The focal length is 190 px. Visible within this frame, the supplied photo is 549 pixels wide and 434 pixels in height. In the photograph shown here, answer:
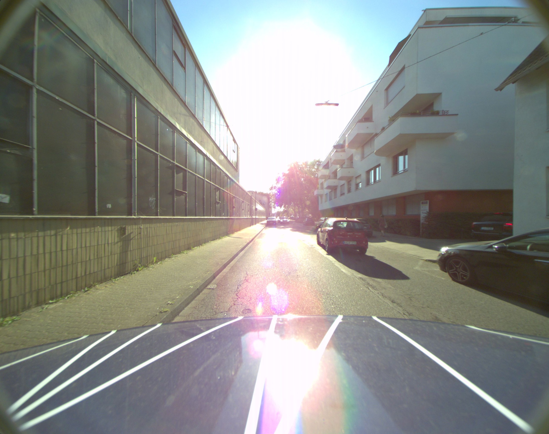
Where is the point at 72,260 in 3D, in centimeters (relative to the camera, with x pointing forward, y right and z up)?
(332, -350, -71)

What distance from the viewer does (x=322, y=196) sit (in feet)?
137

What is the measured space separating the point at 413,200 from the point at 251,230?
583 inches

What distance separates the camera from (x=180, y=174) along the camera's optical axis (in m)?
7.32

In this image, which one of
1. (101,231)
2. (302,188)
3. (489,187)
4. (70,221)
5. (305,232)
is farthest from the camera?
(302,188)

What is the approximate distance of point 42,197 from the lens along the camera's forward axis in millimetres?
2990

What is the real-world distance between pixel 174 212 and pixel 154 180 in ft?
5.08

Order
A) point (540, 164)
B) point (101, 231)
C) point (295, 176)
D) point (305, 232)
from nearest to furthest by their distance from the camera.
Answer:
point (101, 231)
point (540, 164)
point (305, 232)
point (295, 176)

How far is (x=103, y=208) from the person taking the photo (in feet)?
13.5

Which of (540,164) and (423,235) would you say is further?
(423,235)

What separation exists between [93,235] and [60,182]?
40.8 inches

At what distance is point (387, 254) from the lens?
32.1ft

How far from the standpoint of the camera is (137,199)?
5023 mm

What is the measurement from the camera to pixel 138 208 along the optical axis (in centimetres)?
509

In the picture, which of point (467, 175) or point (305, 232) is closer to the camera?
point (467, 175)

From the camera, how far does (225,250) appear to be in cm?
894

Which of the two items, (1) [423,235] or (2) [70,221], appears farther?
(1) [423,235]

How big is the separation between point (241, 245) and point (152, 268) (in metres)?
5.43

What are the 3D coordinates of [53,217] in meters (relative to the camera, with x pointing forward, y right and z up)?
(3.13, -3.60, 0.03)

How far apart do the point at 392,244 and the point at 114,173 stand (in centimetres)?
1438

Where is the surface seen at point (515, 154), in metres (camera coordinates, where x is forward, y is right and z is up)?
(6.99, 8.68, 2.33)

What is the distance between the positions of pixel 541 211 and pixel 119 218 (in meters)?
12.3

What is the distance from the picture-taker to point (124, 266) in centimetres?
448
